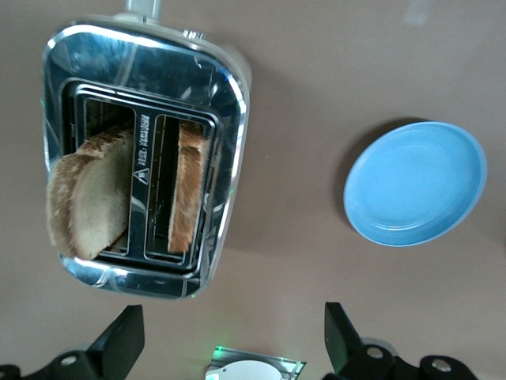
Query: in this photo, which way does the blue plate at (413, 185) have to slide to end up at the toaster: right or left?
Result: left
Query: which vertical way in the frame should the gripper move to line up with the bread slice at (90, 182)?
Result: up
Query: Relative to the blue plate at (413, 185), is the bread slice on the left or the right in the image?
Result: left
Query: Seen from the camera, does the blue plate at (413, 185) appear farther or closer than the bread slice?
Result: farther
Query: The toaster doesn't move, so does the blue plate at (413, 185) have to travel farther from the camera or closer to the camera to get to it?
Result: closer
